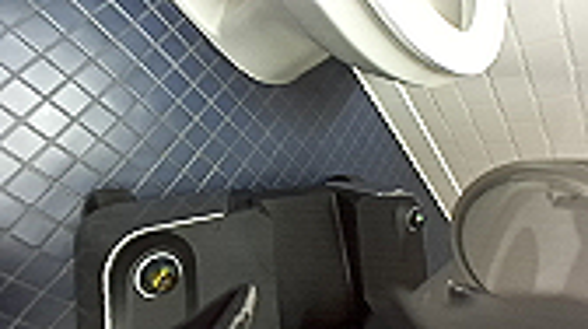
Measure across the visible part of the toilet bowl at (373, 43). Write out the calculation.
Actual span ≈ 54.8 cm
Edges: (215, 43), (498, 43)
Span in pixels = 498 − 215 = 283 px
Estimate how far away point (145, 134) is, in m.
0.646
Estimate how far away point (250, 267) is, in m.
0.474
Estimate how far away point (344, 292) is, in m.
0.614
